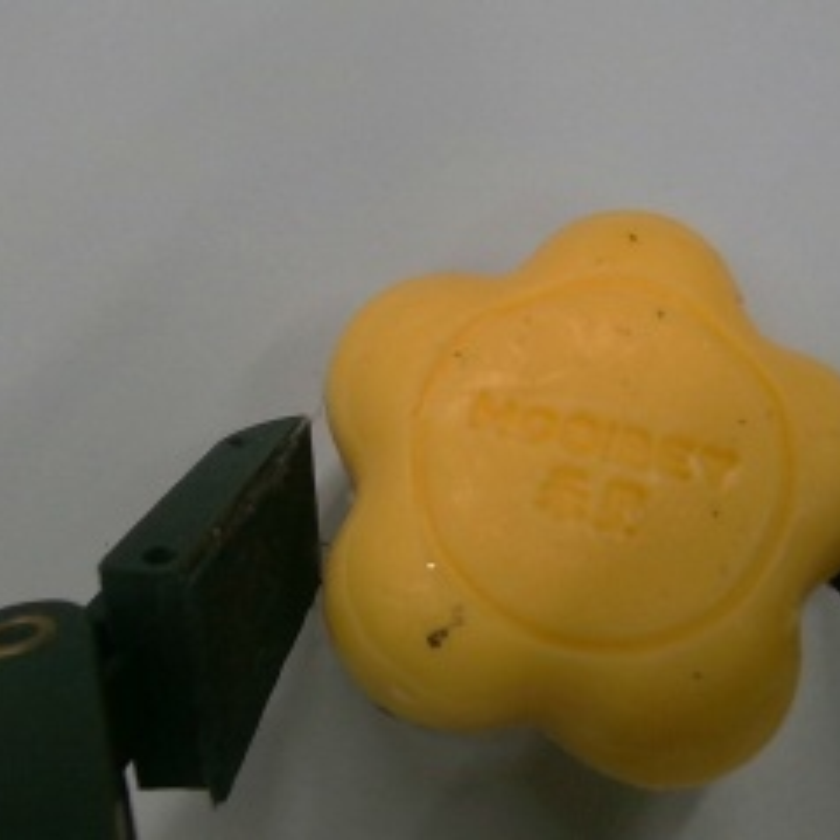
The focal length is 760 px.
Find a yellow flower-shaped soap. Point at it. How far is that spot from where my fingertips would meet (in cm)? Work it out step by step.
Where the fingertips would meet: pixel (558, 470), depth ≈ 11.4 cm
Yellow flower-shaped soap: pixel (614, 463), depth ≈ 7.6 cm
Forward = object depth − fingertip depth = 7.6 − 11.4 = -3.8 cm
Right of the fingertips ≈ 0.2 cm
Down from the fingertips ≈ -0.3 cm
Straight-line distance = √(forward² + right² + down²) = √((-3.8)² + 0.2² + (-0.3)²) = 3.8 cm
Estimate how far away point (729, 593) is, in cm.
7.5
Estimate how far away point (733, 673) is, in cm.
7.4
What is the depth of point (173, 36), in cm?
13.6
